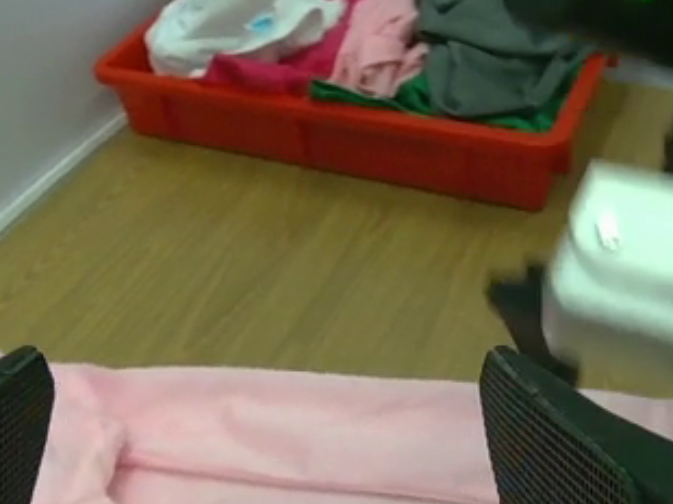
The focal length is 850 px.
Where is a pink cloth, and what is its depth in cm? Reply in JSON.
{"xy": [381, 55], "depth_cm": 68.1}
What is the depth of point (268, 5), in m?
0.715
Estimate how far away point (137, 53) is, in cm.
80.8
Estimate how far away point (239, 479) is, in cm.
51.8
